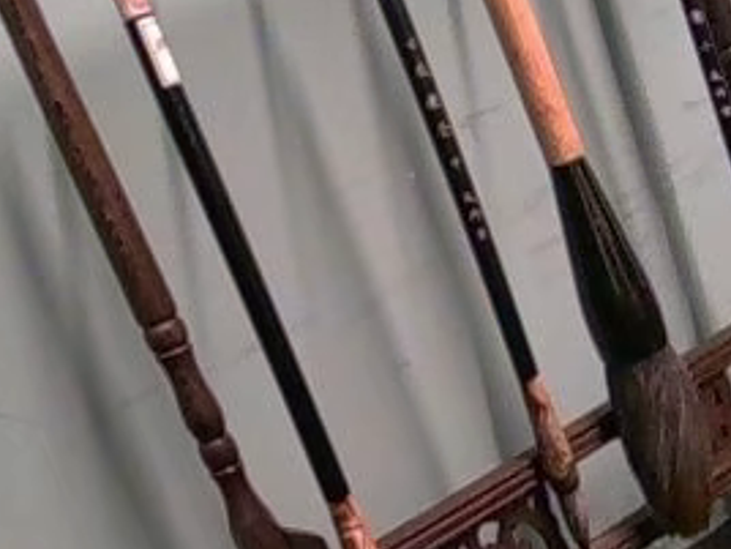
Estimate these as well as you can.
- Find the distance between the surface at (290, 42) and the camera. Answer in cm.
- 51.7 centimeters from the camera.
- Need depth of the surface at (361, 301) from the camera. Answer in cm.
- Looks like 52.6 centimeters.
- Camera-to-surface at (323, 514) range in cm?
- The camera is 49.6 centimeters from the surface at (323, 514).
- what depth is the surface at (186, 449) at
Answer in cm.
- Roughly 49.5 centimeters from the viewpoint.
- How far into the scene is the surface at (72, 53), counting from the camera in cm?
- 47.9 centimeters or so.
